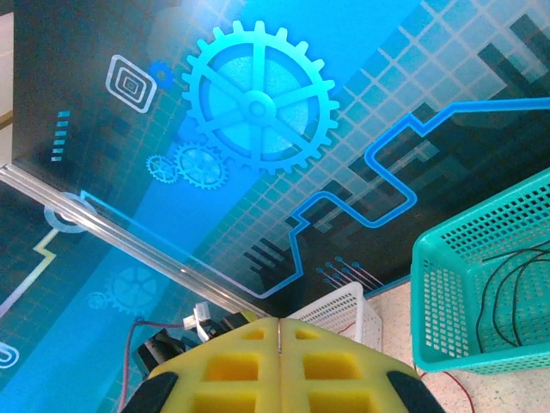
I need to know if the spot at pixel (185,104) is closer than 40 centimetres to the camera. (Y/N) N
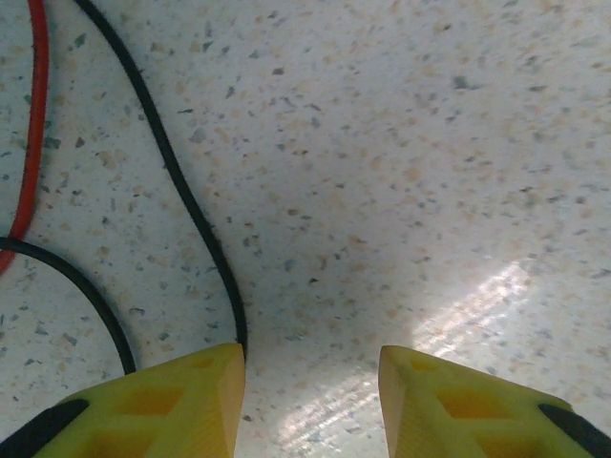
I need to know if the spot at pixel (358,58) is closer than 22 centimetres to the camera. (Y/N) Y
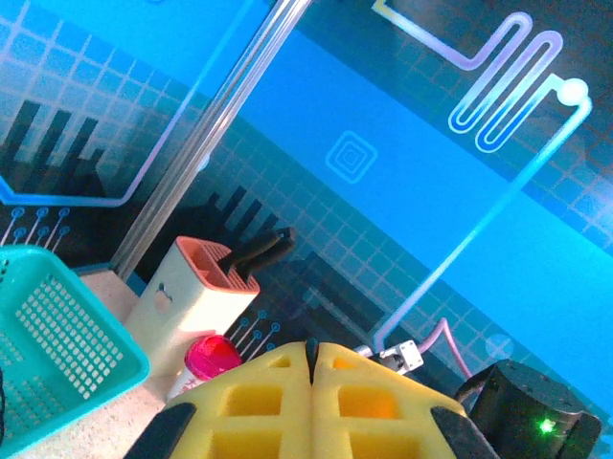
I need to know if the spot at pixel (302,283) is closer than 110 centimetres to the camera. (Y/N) Y
